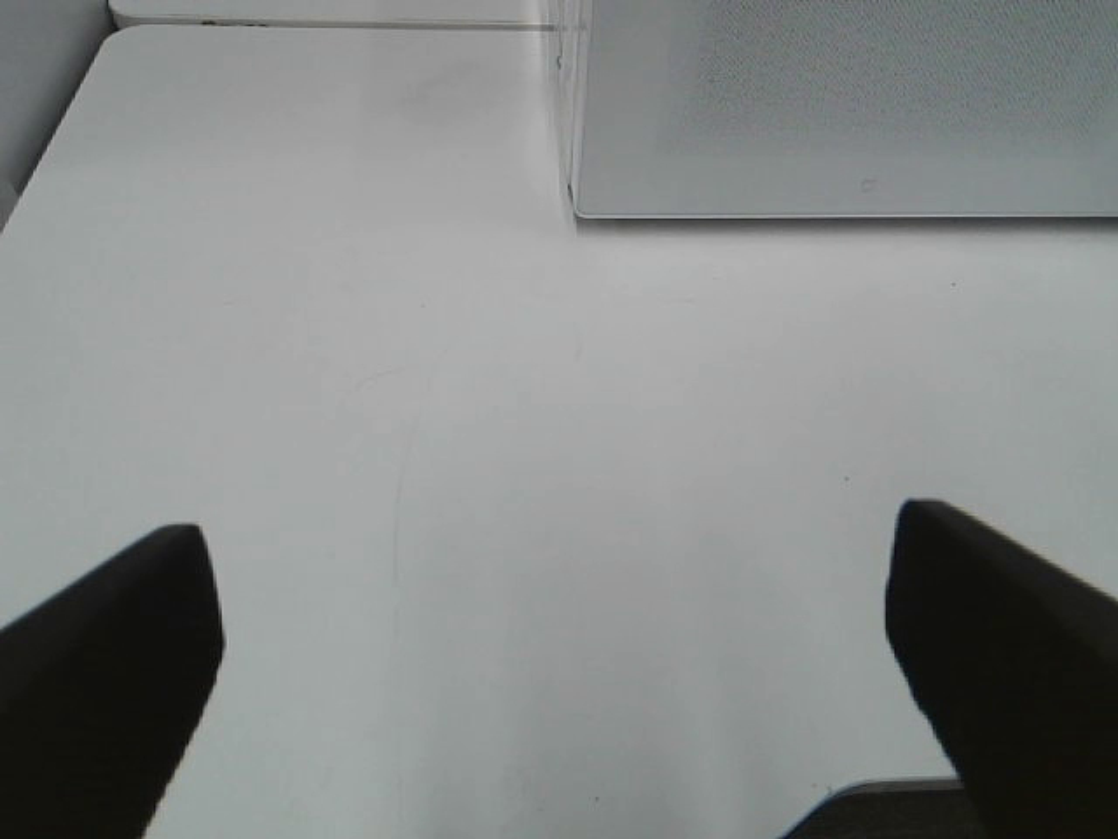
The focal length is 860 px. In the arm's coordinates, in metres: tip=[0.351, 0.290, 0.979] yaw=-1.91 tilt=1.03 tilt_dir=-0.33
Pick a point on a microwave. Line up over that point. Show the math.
Microwave: pixel (839, 105)
Spot straight below the gripper: below the picture
Offset right in the picture: about 0.156 m
Offset up in the picture: about 0.358 m
Picture right, in the arm's axes = (cos(yaw), sin(yaw)) = (cos(-1.91), sin(-1.91)) = (-0.333, -0.943)
Picture up, in the arm's axes = (-sin(yaw), cos(yaw)) = (0.943, -0.333)
Move = offset right * picture right + offset up * picture up = 0.156 * (-0.333, -0.943) + 0.358 * (0.943, -0.333) = (0.286, -0.266) m
New position = tip + move = (0.351, 0.290) + (0.286, -0.266) = (0.637, 0.024) m
Length of the move = sqrt(0.286^2 + (-0.266)^2) = 0.391 m
Already lined up (within 0.02 m)? 0.391 >= 0.02, so no
